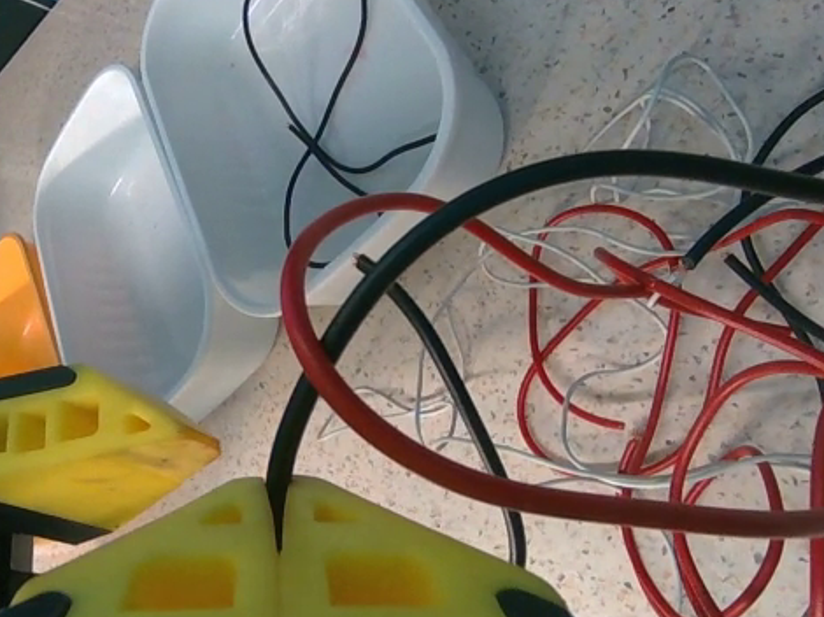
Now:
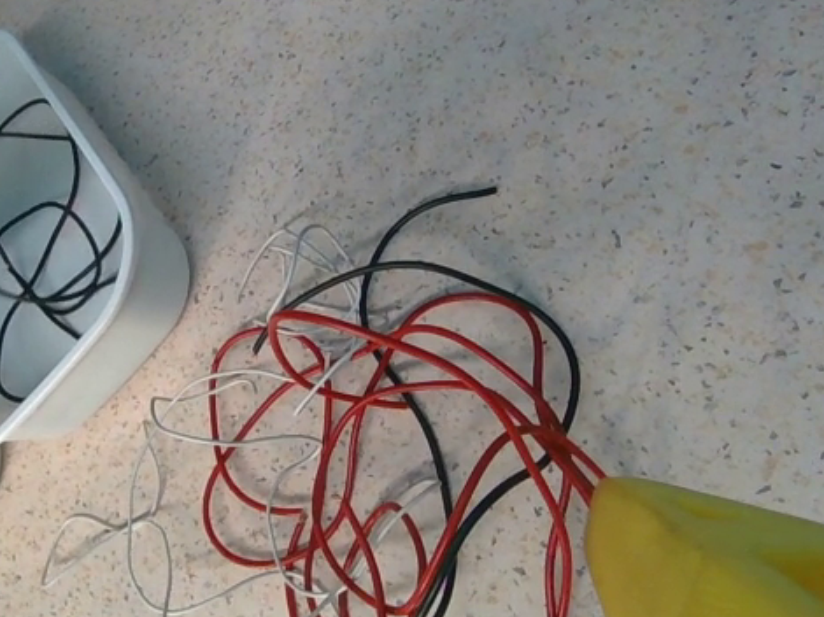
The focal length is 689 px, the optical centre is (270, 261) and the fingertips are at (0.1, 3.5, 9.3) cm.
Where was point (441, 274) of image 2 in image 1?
out of view
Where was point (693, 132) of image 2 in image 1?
out of view
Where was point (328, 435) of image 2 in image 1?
[673, 349]
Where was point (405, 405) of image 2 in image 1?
[791, 333]
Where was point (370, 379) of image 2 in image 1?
[744, 294]
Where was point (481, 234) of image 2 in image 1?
out of view
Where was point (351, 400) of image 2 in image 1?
[715, 311]
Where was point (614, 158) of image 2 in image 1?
out of view
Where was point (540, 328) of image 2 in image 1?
out of view
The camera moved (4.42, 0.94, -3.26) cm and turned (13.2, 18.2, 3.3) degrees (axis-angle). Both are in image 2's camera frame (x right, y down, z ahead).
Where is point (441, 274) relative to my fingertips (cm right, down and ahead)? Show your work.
Match in image 1: out of view, so can't triangulate
Depth by eye ≈ 29.9 cm
Right of the camera = (x − centre x) × depth ÷ focal length = (441 − 270) × 29.9 ÷ 689 = 7.4 cm
Down from the camera = (y − centre y) × depth ÷ focal length = (274 − 261) × 29.9 ÷ 689 = 0.6 cm
Offset = (right, down, depth) − fingertips = (7.4, 0.6, 29.9) − (0.1, 3.5, 9.3) = (7.3, -2.9, 20.6) cm
Would the fingertips close on that exact spot? no
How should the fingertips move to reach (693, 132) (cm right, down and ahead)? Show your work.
Match in image 1: out of view, so can't triangulate
Depth by eye ≈ 26.3 cm
Right of the camera ≈ 16.3 cm
Down from the camera ≈ -5.0 cm
Offset = (right, down, depth) − fingertips = (16.3, -5.0, 26.3) − (0.1, 3.5, 9.3) = (16.2, -8.5, 17.0) cm
Would the fingertips close on that exact spot? no
